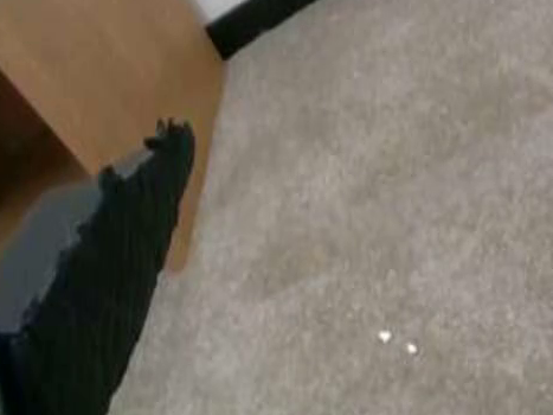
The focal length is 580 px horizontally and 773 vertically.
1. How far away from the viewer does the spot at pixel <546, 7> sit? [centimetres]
It's 54.2 cm away.
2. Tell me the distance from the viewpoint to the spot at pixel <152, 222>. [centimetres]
It's about 11.2 cm away.
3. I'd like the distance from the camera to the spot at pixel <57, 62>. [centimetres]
The depth is 61.4 cm.
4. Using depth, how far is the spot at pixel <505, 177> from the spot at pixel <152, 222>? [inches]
Approximately 16.6 in.
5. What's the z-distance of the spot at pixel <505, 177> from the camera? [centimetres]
Estimated at 47.2 cm.
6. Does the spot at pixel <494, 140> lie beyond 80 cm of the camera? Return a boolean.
False
